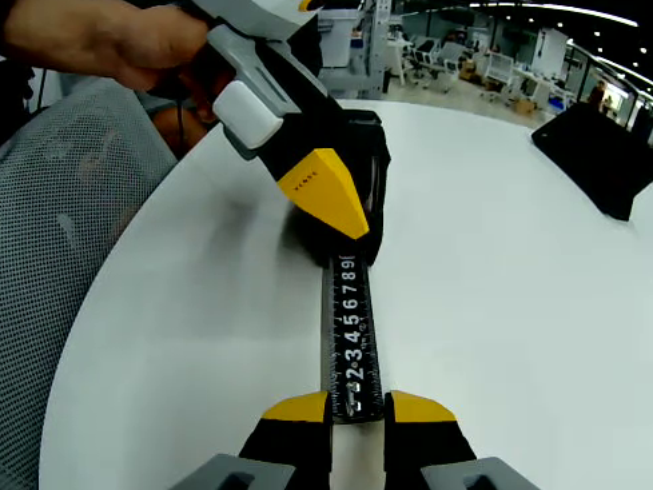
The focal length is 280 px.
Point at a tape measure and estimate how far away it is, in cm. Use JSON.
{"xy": [354, 387], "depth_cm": 11.3}
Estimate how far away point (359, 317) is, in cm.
13.7
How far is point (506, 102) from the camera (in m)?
3.418
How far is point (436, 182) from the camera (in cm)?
27.6
